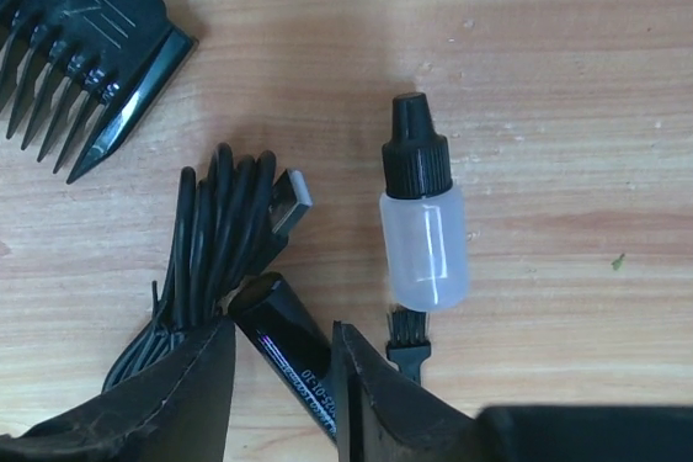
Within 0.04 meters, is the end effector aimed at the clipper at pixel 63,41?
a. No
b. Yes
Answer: a.
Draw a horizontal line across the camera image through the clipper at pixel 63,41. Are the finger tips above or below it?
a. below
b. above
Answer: a.
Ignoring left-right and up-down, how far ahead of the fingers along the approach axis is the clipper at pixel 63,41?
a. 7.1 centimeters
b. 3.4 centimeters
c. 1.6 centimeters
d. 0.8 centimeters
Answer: b.
